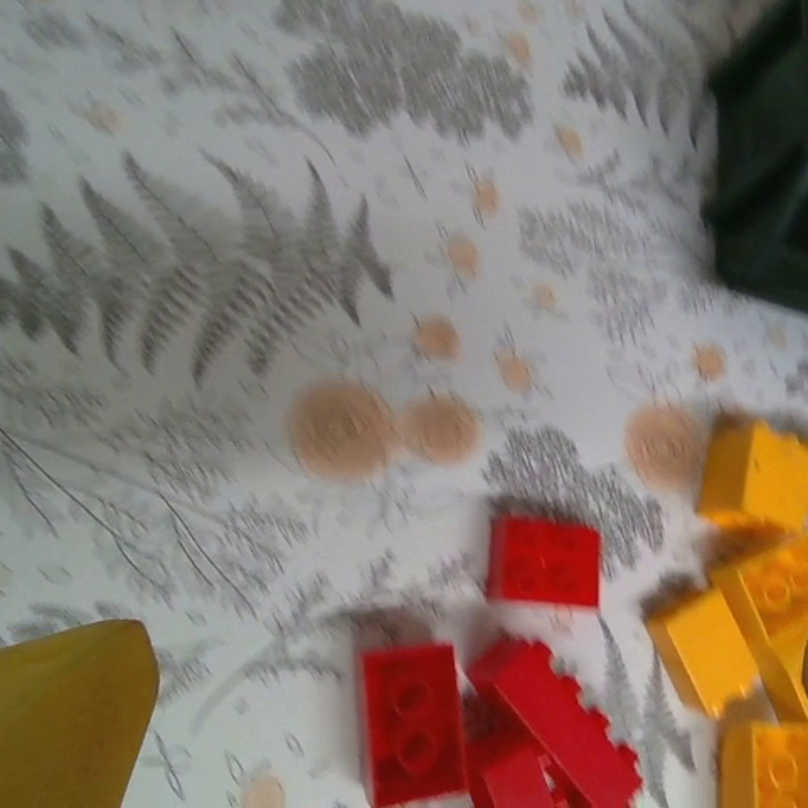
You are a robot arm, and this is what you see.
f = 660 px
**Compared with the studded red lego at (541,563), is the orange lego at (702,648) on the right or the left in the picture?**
right

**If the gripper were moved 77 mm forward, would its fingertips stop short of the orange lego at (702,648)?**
yes

